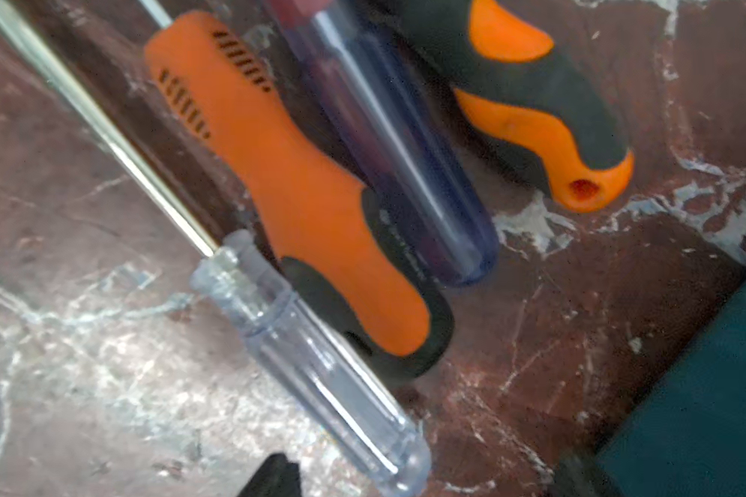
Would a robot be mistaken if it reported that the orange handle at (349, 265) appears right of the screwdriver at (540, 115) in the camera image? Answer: Yes.
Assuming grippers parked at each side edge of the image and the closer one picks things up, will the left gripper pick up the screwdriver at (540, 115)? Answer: No.
